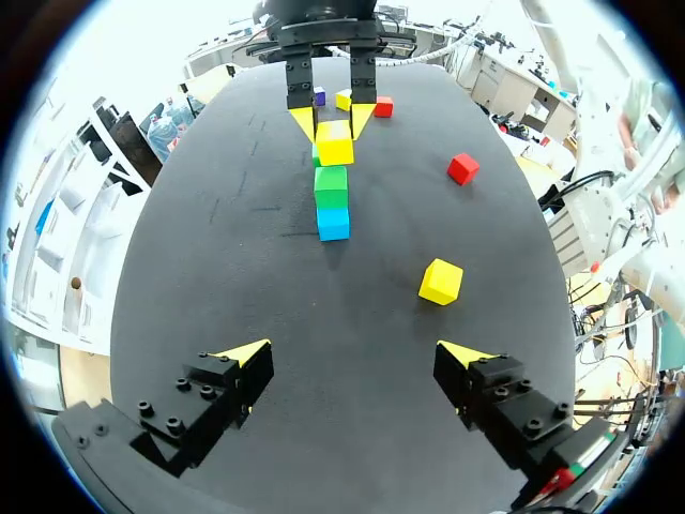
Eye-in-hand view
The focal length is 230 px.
which is deeper the spot at (269, 116) or the spot at (470, 419) The spot at (269, 116)
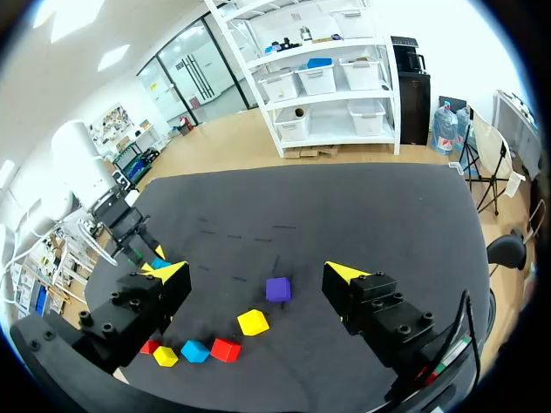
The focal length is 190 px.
which is deeper the spot at (229, 343) or the spot at (197, 210) The spot at (197, 210)
